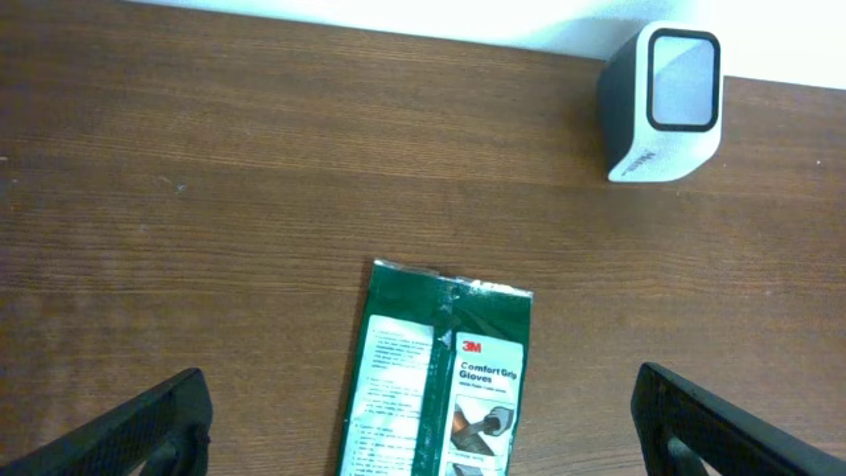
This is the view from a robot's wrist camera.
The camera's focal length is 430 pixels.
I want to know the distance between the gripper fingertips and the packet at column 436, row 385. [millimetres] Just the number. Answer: 254
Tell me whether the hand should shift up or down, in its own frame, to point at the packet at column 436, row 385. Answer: down
